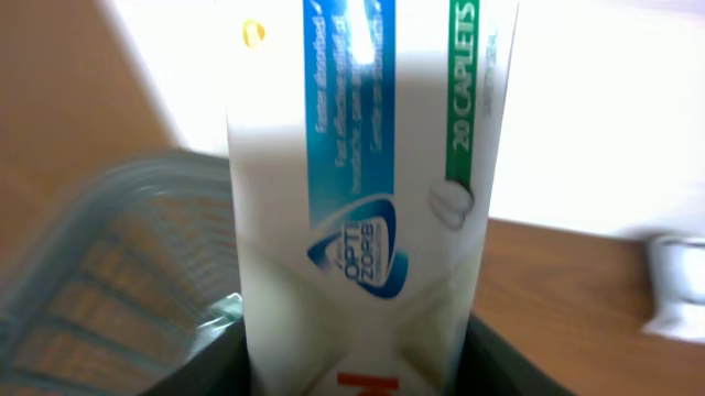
Prompt: how far away is pixel (105,295) from the camera in this shot
Options: 428 mm | 216 mm | 304 mm | 603 mm
Response: 304 mm

Prompt: I need to know which of pixel (523,249) and pixel (546,62) is farther from the camera.
Options: pixel (523,249) | pixel (546,62)
Response: pixel (523,249)

Prompt: How far does pixel (523,249) sit from pixel (105,295)?
Options: 557 mm | 995 mm | 1776 mm | 3171 mm
Response: 557 mm

Prompt: What's farther from the viewpoint: pixel (366,206) or pixel (71,349)?
Options: pixel (71,349) | pixel (366,206)
Response: pixel (71,349)

Prompt: Please give distance of pixel (366,206) from pixel (131,184).
Options: 570 mm | 180 mm | 320 mm | 101 mm
Response: 320 mm

